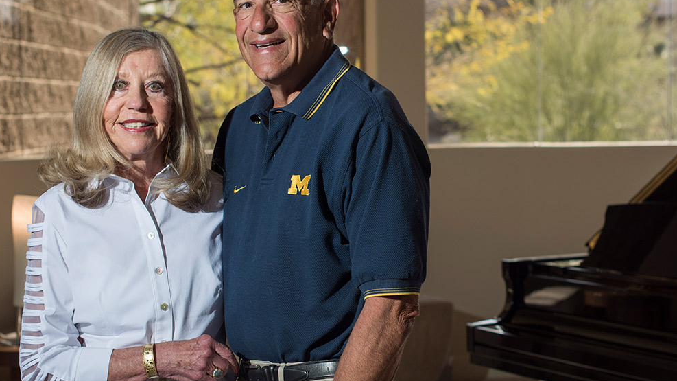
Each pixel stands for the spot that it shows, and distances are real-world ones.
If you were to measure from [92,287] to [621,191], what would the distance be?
5286 millimetres

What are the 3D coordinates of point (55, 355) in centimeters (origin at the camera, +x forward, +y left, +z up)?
(183, 52, -30)

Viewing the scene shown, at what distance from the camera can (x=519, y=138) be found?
6729 millimetres

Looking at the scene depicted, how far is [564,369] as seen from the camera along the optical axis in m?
3.38

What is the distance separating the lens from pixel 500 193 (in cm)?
643

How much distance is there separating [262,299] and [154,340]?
0.22 m

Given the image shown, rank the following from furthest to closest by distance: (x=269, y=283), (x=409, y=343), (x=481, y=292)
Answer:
1. (x=481, y=292)
2. (x=409, y=343)
3. (x=269, y=283)

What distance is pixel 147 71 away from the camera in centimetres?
190

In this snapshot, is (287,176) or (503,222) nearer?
(287,176)

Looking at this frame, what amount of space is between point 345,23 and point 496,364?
306cm

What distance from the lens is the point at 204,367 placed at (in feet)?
5.87

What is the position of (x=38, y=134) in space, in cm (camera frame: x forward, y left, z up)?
(513, 152, 29)

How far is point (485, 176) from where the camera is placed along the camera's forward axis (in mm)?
6406

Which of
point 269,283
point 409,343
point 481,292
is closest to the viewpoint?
point 269,283

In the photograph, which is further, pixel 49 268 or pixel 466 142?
pixel 466 142

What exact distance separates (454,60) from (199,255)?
498 cm

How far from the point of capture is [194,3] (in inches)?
239

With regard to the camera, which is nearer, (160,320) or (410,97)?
(160,320)

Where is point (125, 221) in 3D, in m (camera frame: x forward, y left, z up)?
(1.87, 0.40, -0.06)

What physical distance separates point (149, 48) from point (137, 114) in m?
0.13

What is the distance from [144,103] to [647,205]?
2.11 m

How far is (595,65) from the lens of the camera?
22.2 feet

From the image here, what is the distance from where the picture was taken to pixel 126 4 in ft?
19.4
